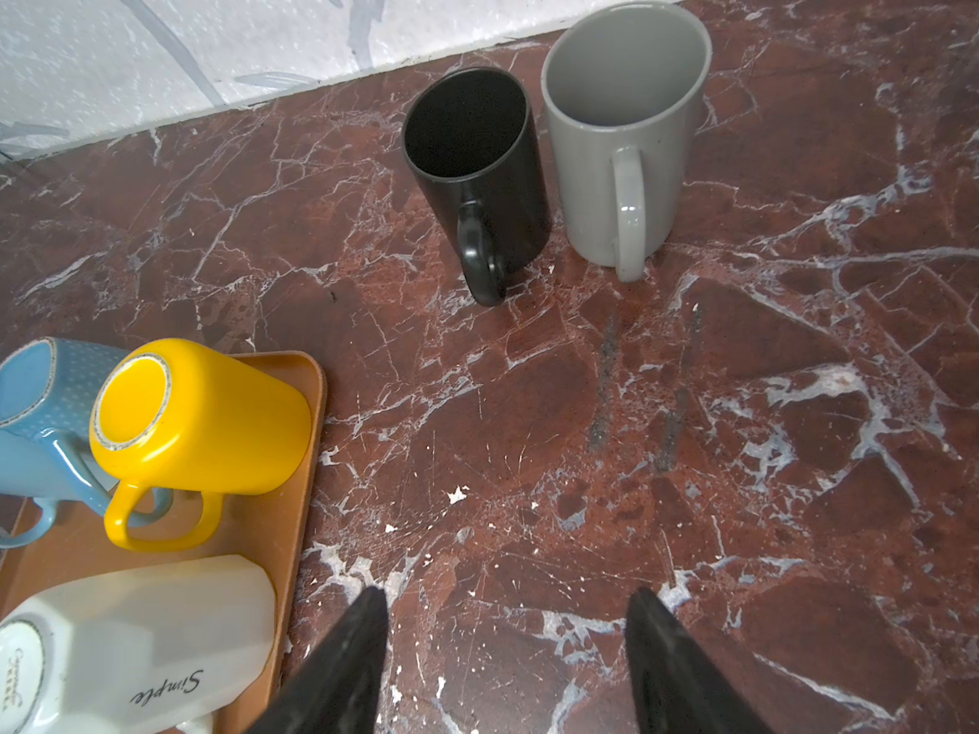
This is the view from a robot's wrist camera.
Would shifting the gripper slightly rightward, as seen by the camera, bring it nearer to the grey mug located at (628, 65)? yes
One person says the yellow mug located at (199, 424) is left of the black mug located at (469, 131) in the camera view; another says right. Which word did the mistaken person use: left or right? right
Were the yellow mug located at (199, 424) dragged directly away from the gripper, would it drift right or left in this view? left
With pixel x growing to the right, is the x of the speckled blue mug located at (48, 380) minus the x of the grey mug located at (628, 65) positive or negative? negative
